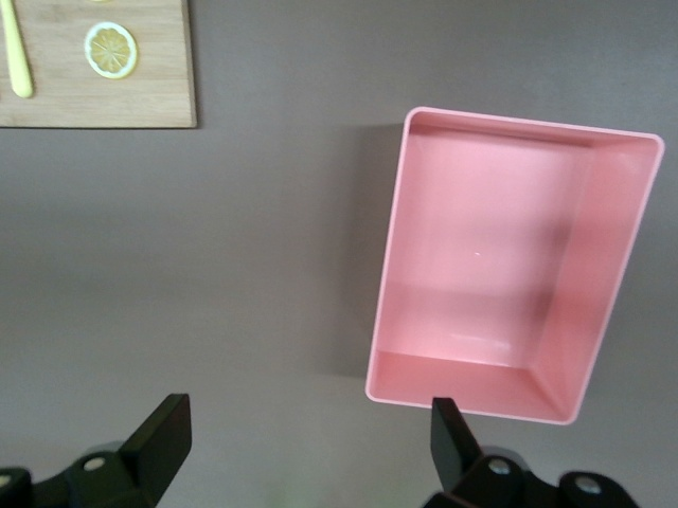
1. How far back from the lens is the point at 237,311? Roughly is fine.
22 inches.
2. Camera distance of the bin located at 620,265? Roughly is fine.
16 inches.
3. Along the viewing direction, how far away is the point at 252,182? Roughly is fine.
20 inches.
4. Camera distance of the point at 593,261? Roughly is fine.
18 inches.
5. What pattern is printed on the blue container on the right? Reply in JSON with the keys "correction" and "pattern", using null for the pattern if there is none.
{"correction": "The container on the right is pink, not blue, and it is plain.", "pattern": null}
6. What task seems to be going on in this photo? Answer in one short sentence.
A gripper seems to be moving items between a board and an empty container, though it isn't holding anything clearly visible.
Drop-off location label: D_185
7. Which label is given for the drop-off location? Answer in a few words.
D_185
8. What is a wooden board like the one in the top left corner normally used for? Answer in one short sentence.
It is normally used as a surface for cutting or serving food.
